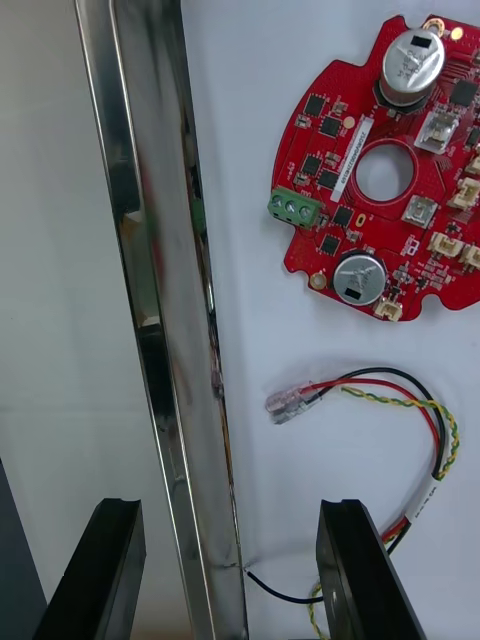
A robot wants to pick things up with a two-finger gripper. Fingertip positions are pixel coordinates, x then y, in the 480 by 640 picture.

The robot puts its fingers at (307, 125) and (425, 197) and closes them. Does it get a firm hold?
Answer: No

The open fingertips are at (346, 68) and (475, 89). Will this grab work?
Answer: Yes

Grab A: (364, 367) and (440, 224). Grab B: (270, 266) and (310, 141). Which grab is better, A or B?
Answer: B

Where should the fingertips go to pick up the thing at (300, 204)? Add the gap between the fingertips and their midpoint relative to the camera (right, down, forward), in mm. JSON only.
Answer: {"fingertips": [[274, 250], [312, 161]], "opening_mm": 33, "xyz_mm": [22, -40, 140]}

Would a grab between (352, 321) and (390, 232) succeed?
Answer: Yes

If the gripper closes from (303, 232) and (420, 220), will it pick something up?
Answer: No

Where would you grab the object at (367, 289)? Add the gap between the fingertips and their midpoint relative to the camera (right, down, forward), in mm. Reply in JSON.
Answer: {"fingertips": [[302, 275], [416, 275]], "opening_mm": 38, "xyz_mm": [43, -15, 136]}

